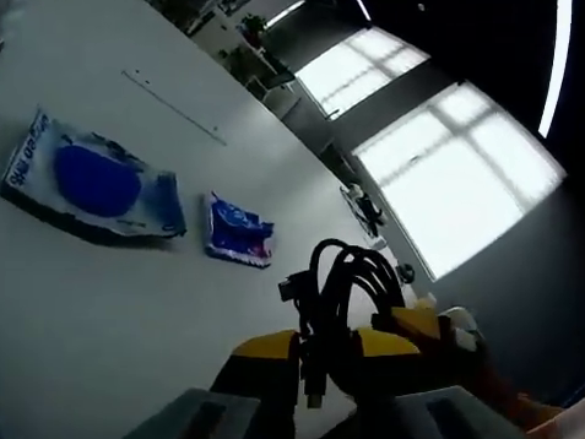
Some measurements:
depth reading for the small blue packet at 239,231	0.37 m
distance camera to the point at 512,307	1.47 m
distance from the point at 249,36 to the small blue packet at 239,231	3.54 m
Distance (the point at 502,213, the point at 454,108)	1.41 m
